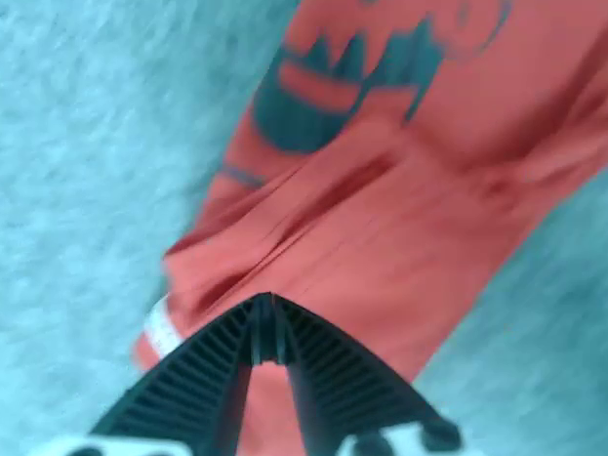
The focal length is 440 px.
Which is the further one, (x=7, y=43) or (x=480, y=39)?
(x=7, y=43)

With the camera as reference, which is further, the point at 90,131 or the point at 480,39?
the point at 90,131

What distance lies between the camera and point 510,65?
6.31 inches

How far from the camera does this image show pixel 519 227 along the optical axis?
169mm

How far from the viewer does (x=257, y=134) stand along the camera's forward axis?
17.3 cm

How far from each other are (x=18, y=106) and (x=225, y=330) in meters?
0.15

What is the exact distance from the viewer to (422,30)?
6.36 inches

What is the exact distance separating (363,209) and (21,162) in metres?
0.15

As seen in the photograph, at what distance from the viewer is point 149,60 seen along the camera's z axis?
0.18 meters

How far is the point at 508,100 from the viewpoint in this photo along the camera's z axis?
0.16 m

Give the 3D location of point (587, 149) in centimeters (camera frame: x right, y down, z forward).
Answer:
(9.9, -2.7, 15.5)

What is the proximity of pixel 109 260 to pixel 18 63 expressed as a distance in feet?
0.30

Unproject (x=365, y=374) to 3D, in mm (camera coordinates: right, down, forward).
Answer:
(13, 32, 95)

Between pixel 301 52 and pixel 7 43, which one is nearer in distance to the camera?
pixel 301 52

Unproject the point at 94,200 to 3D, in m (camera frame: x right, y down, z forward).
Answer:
(-0.094, -0.012, 0.197)

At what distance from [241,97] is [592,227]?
0.473ft

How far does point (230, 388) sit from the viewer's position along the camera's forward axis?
0.310ft

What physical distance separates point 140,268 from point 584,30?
19.8cm

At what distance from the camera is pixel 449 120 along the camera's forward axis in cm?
16.6

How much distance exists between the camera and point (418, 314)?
0.17 metres

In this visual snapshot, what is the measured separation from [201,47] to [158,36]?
0.060 ft
